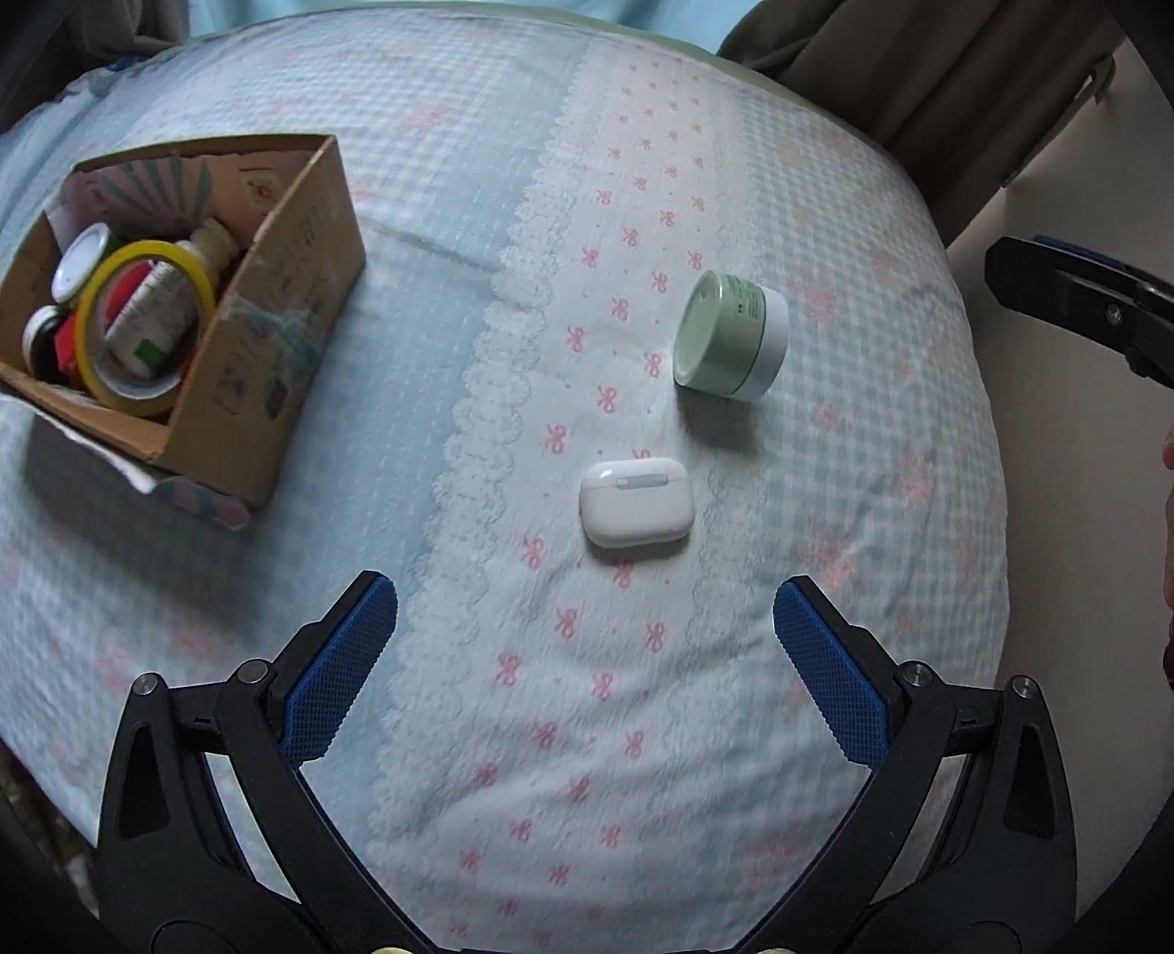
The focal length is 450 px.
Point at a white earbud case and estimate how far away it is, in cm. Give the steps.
Location: (637, 501)
Endpoints: (630, 459), (641, 546)
Apparent size = √((641 − 630)² + (546 − 459)²) = 88 px
Physical size ≈ 4.4 cm
Distance from the camera = focal length × physical size ÷ apparent size = 450 × 4.4 ÷ 88 = 22.5 cm
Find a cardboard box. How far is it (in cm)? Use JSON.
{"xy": [265, 323], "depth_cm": 15.2}
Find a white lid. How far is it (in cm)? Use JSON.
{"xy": [772, 346], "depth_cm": 21.4}
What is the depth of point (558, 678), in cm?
19.9
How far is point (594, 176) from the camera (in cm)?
29.0
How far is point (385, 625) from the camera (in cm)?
9.9
